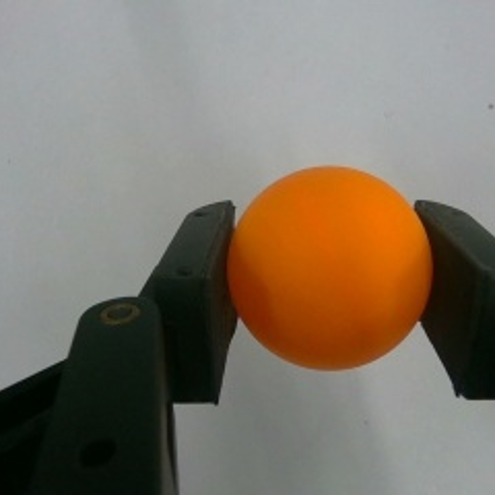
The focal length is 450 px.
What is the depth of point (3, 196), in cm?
21.7
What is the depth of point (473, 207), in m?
0.202
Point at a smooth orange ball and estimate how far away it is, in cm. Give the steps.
Location: (331, 262)
Edges: (258, 196), (401, 339)
Span in pixels = sqrt((401 - 258)**2 + (339 - 196)**2) = 202 px
Real span ~ 4.2 cm
Distance = focal length * real span / span in pixels = 450 * 4.2 / 202 = 9.4 cm
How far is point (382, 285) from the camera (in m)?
0.086
